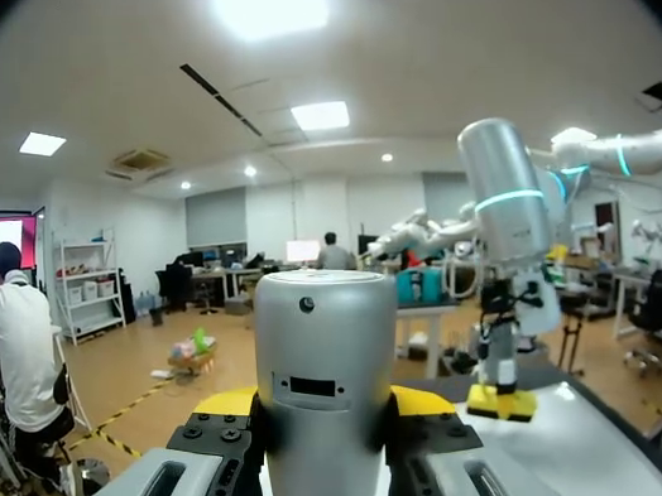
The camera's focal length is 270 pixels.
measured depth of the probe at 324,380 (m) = 0.07
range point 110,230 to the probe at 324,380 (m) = 5.20
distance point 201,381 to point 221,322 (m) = 1.98
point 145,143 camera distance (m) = 2.69
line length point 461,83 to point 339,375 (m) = 2.93
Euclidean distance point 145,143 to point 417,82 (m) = 3.27
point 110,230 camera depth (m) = 3.53
